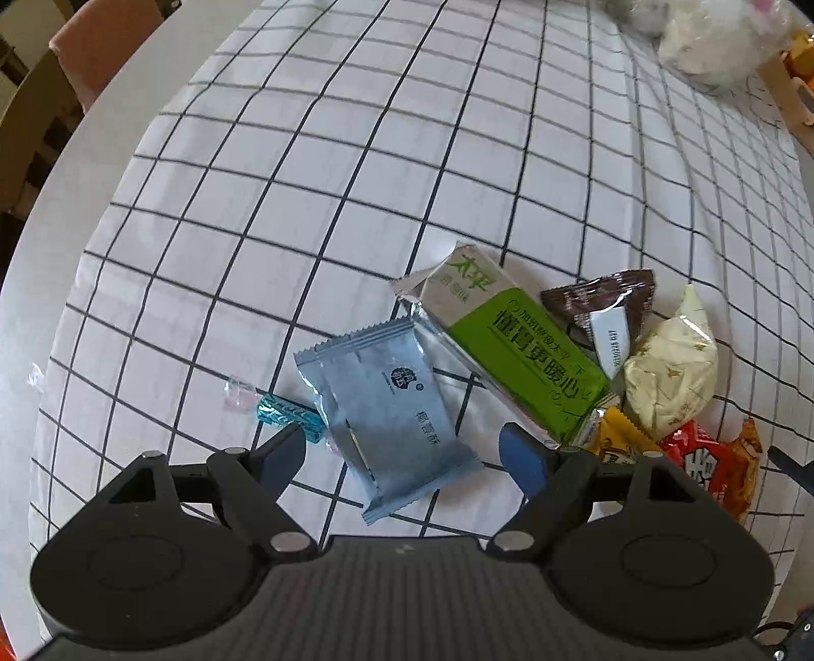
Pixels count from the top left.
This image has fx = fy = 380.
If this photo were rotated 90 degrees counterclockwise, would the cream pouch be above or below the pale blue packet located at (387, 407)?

above

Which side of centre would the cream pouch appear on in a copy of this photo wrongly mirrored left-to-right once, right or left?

left

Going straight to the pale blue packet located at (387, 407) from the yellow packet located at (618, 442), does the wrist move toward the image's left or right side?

left

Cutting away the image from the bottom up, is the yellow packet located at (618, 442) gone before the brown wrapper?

yes

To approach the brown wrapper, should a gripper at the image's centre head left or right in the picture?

right

